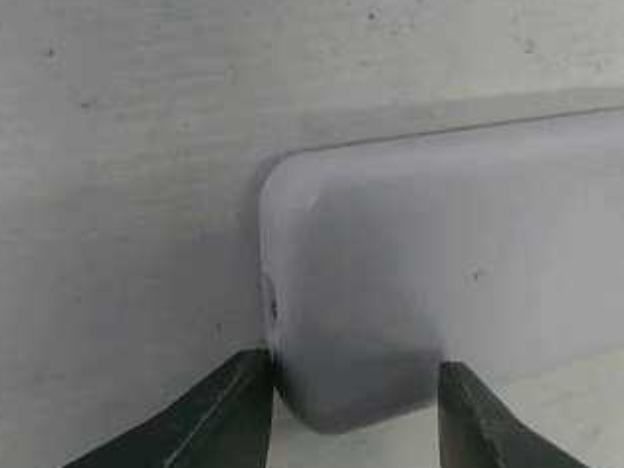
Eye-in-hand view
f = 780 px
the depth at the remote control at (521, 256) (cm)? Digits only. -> 15.3
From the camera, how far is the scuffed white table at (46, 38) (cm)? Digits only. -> 13.1
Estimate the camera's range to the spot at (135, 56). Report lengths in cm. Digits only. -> 13.7
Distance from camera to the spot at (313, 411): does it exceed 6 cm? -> Yes
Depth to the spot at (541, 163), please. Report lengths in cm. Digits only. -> 14.9
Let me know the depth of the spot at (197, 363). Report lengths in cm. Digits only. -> 15.6
